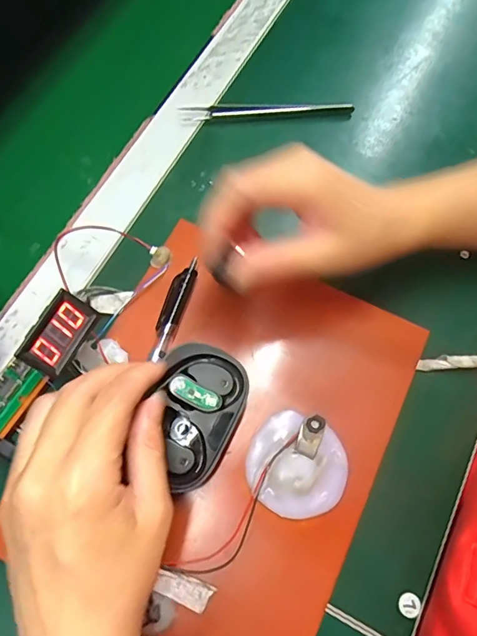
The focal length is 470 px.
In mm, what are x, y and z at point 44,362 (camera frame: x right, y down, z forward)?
(-112, 26, 271)

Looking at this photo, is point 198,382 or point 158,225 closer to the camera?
point 198,382

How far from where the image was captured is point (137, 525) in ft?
0.697

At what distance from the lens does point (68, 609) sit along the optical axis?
19.4cm

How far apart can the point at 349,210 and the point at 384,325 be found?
104 mm

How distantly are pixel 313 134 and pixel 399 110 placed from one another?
7.7cm

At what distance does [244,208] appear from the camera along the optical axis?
24.0cm

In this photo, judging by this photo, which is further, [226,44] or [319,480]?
[226,44]

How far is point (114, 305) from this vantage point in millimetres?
340

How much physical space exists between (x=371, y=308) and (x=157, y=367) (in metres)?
0.165

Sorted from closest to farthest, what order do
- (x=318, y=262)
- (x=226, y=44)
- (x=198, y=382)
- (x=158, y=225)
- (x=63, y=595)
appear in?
(x=63, y=595), (x=318, y=262), (x=198, y=382), (x=158, y=225), (x=226, y=44)

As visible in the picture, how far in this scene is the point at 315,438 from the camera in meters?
0.288

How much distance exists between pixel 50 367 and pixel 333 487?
0.187 metres

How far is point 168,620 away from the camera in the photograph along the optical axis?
0.267 metres

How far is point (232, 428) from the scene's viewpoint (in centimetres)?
28.3

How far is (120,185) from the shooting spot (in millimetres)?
382

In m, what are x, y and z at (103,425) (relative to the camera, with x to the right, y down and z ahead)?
(-0.060, 0.047, 0.206)

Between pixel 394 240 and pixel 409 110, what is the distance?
185 mm

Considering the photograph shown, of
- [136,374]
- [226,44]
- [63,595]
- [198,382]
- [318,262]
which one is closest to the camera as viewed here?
[63,595]

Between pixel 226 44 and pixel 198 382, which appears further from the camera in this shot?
pixel 226 44

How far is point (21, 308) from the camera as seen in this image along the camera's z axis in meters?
0.346

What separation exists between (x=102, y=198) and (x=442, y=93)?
1.028ft

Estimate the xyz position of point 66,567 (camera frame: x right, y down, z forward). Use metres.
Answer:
(-0.071, 0.103, 0.192)
